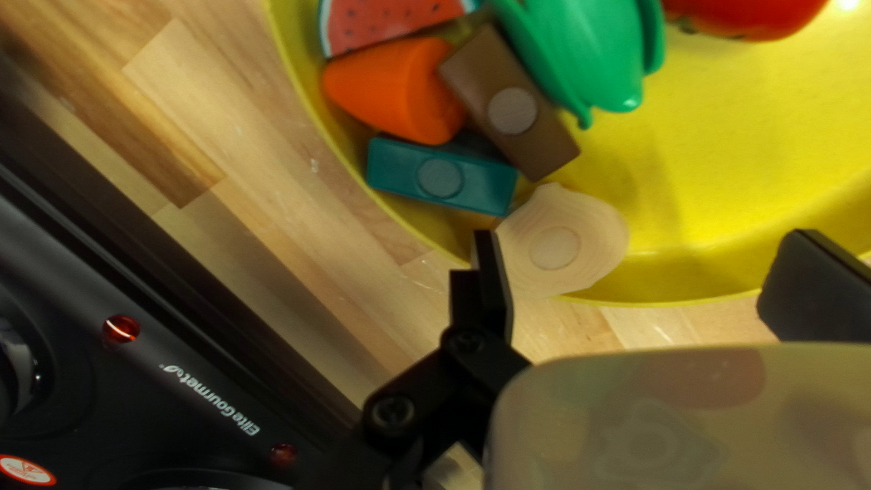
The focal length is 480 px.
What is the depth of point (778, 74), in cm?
16.3
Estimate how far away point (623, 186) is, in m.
0.19
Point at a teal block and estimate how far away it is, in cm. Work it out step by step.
Position in the image: (471, 184)
Edge pixels: (368, 156), (514, 186)
Apparent size = √((514 − 368)² + (186 − 156)²) = 149 px
True size ≈ 5.1 cm
Depth = focal length × true size ÷ apparent size = 480 × 5.1 ÷ 149 = 16.4 cm
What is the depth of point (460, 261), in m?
0.19
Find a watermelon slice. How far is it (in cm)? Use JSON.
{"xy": [382, 22], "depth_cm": 14.4}
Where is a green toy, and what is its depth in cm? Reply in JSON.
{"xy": [599, 54], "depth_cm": 13.7}
